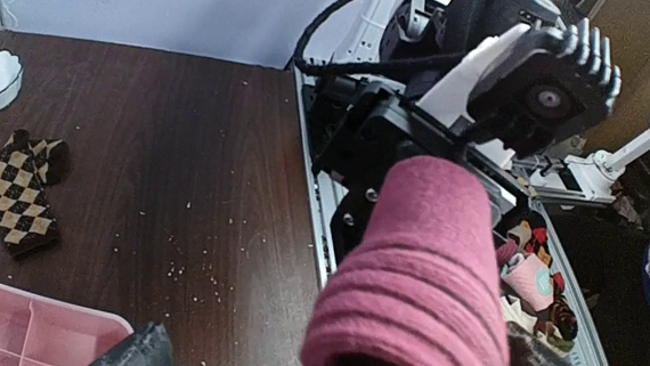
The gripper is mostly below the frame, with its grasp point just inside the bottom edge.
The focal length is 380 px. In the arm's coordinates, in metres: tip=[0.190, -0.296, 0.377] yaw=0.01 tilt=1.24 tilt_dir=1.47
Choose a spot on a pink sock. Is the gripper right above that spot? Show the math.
Pink sock: pixel (407, 326)
Spot straight below the gripper: (332, 350)
Gap right in the image ~ 0.002 m
Gap up in the image ~ -0.006 m (measured parallel to the ground, though from here the point appears above the landing spot)
Image right, in the arm's axes = (cos(yaw), sin(yaw)) = (cos(0.01), sin(0.01)) = (1.000, 0.010)
Image up, in the arm's axes = (-sin(yaw), cos(yaw)) = (-0.010, 1.000)
Move = gap right * image right + gap up * image up = 0.002 * (1.000, 0.010) + (-0.006) * (-0.010, 1.000) = (0.002, -0.006) m
New position = tip + move = (0.190, -0.296) + (0.002, -0.006) = (0.192, -0.302) m
Distance to move = sqrt(0.002**2 + (-0.006)**2) = 0.006 m
Lined up (within 0.02 m)? 0.006 < 0.02, so yes
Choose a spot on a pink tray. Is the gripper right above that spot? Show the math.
Pink tray: pixel (46, 350)
Spot straight below the gripper: (332, 350)
Gap right in the image ~ -0.219 m
Gap up in the image ~ 0.033 m
Image right, in the arm's axes = (cos(yaw), sin(yaw)) = (cos(0.01), sin(0.01)) = (1.000, 0.010)
Image up, in the arm's axes = (-sin(yaw), cos(yaw)) = (-0.010, 1.000)
Move = gap right * image right + gap up * image up = -0.219 * (1.000, 0.010) + 0.033 * (-0.010, 1.000) = (-0.219, 0.031) m
New position = tip + move = (0.190, -0.296) + (-0.219, 0.031) = (-0.029, -0.265) m
Distance to move = sqrt((-0.219)**2 + 0.031**2) = 0.221 m
Lined up (within 0.02 m)? 0.221 >= 0.02, so no
